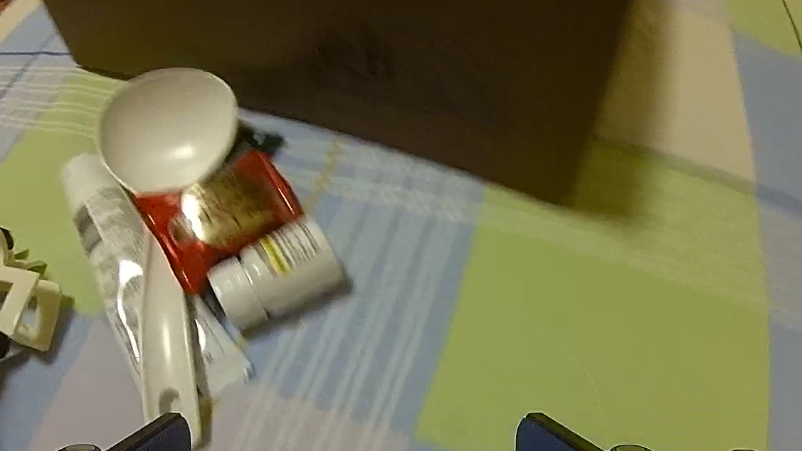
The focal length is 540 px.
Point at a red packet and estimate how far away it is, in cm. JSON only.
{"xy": [222, 210], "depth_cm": 20.7}
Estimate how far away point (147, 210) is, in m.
0.207
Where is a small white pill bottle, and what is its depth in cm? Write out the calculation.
Pixel: (277, 267)
Endpoints: (220, 307), (329, 245)
Span in the image = √((329 - 220)² + (307 - 245)²) = 125 px
Actual span ≈ 4.6 cm
Depth = focal length × actual span / span in the image = 540 × 4.6 / 125 = 19.9 cm
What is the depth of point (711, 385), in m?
0.179
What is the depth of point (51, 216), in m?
0.258
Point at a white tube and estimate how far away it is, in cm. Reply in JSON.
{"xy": [114, 240], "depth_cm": 21.4}
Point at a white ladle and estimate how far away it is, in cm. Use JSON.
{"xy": [168, 139], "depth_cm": 25.2}
